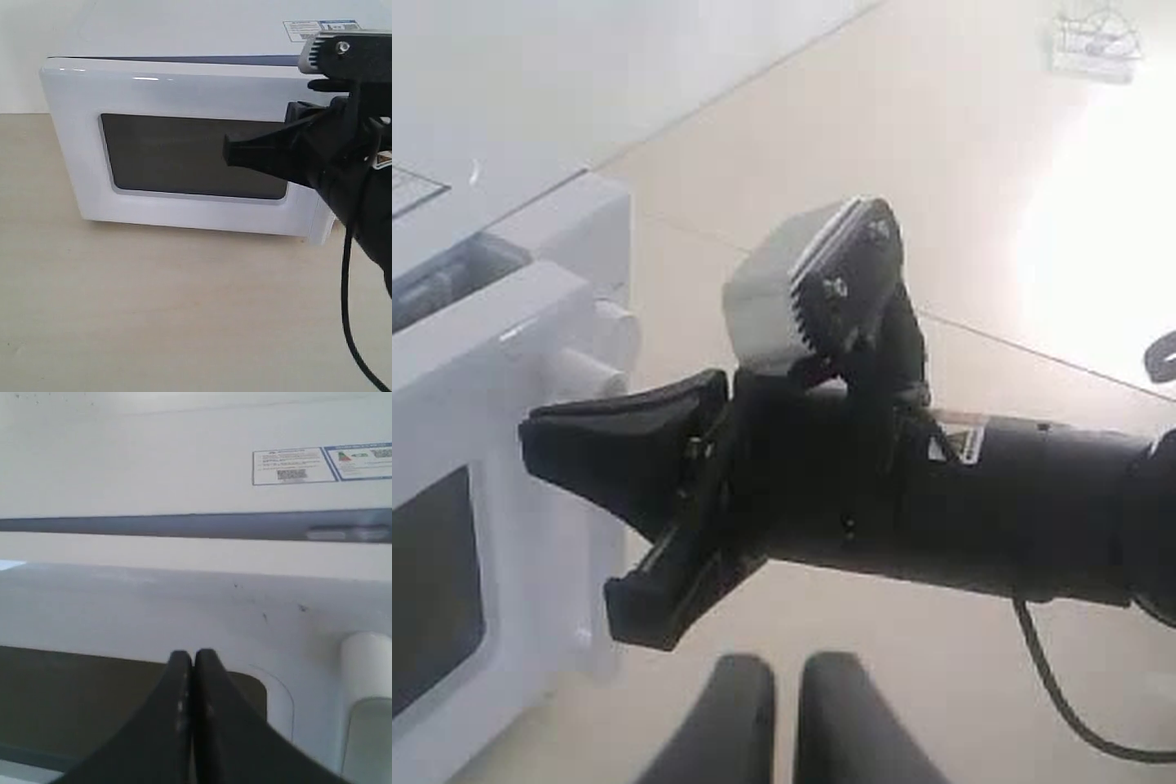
Question: Quick one: lateral offset from the jaws to the round dial at x=609, y=343?
A. 9.2 cm left
B. 9.2 cm right
Answer: A

Question: Along the line the hand is pointing, how far ahead of the fingertips does the round dial at x=609, y=343 lie?
A. 97.9 cm
B. 152.6 cm
C. 40.3 cm
D. 62.8 cm
Answer: C

